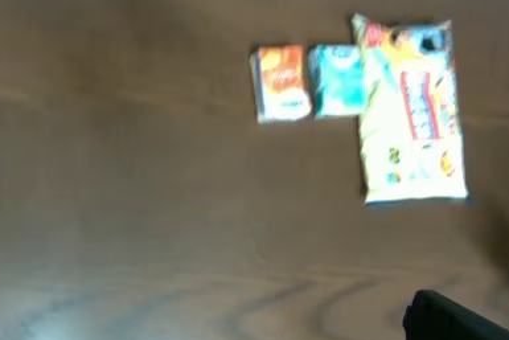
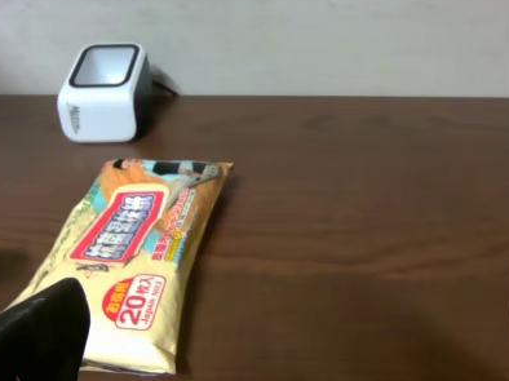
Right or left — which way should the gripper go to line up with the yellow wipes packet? Left
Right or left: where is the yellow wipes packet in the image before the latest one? Right
